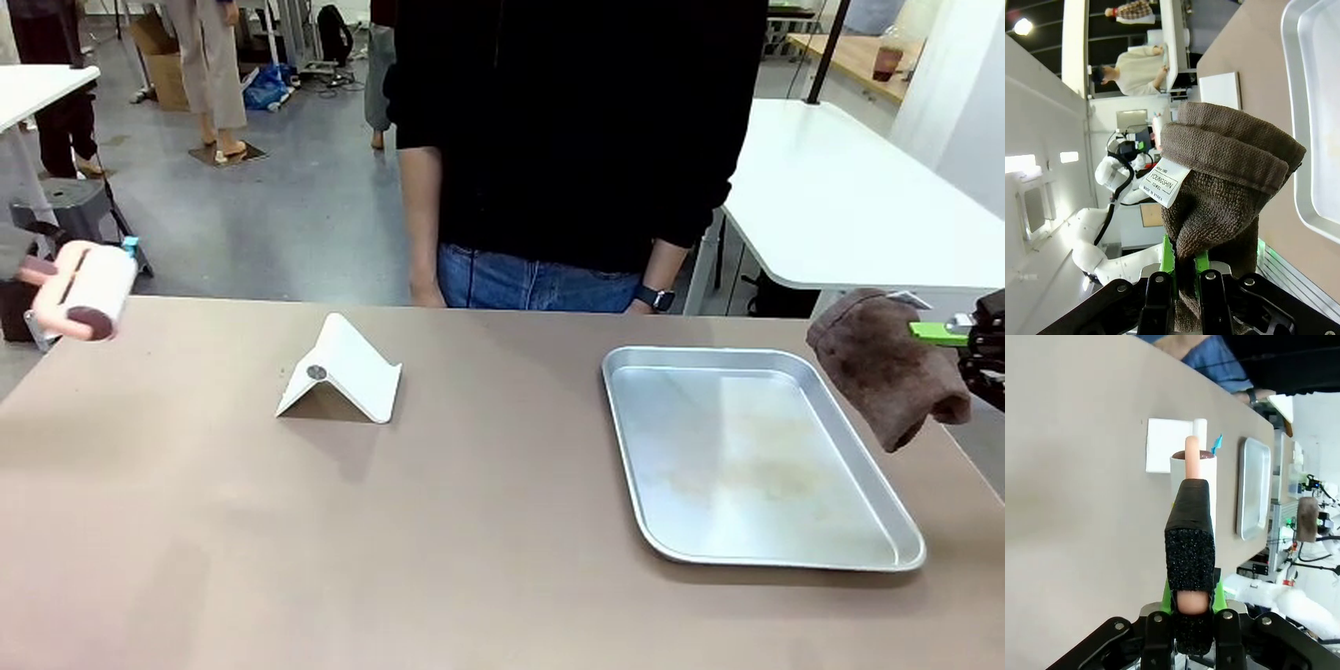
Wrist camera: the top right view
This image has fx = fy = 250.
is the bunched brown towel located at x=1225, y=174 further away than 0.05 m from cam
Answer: yes
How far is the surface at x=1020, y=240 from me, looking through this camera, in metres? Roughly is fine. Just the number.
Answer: 2.4
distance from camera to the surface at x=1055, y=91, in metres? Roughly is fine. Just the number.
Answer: 4.0
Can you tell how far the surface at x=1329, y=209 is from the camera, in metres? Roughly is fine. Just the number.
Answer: 0.3
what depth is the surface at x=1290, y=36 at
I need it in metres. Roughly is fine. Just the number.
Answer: 0.4
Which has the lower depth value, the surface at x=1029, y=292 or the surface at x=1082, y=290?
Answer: surface at x=1029, y=292
